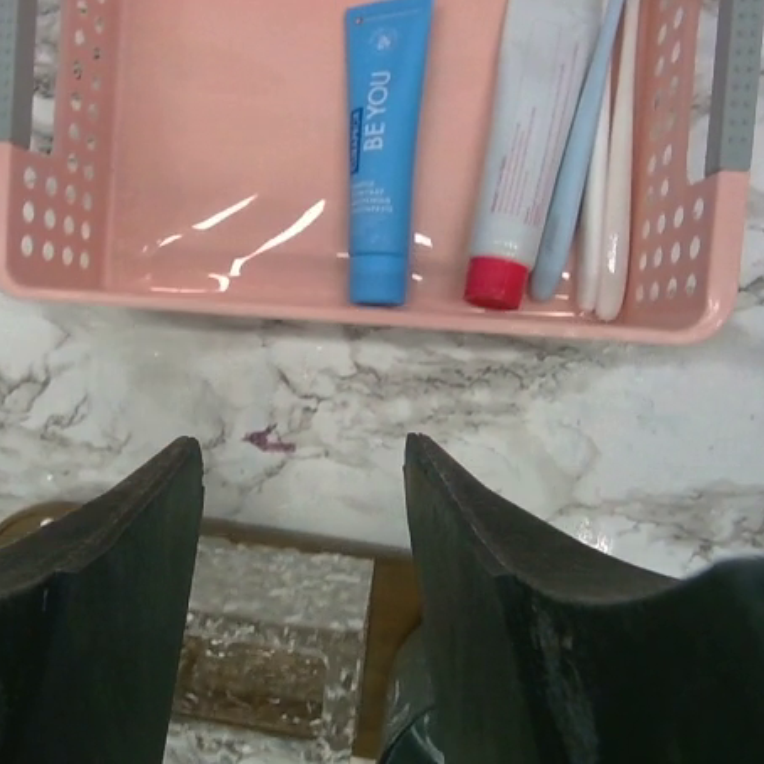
Estimate how much forward motion is left before the fingertips draw even with the blue toothpaste tube seen at column 387, row 142. Tell me briefly.
Something like 19.5 cm.
If I wanted my jaws lined up with the pink basket seen at column 206, row 142, how far would I slide sideways? Reply in plain English.
5.7 cm left to line up with the pink basket seen at column 206, row 142.
Am I, at my fingertips, closer than 40 cm to the red cap seen at column 497, row 283? Answer yes or no.
Yes
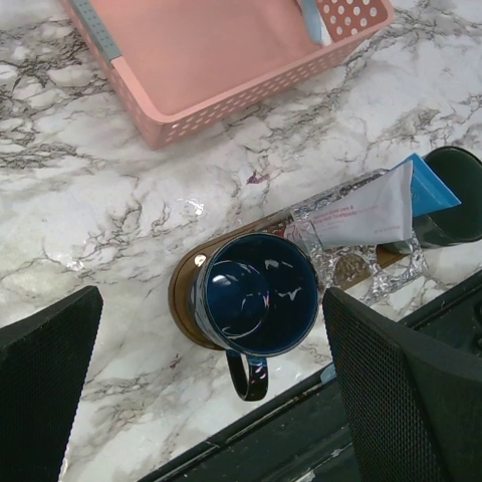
Estimate how much forward motion is left before the fingertips draw even with the dark blue glazed mug seen at column 256, row 296. Tell me briefly.
Something like 11.2 cm.
If I wanted my jaws lined up with the flat blue-and-white toothpaste tube seen at column 377, row 205, how far would I slide sideways? Reply in plain English.
10.3 cm right to line up with the flat blue-and-white toothpaste tube seen at column 377, row 205.
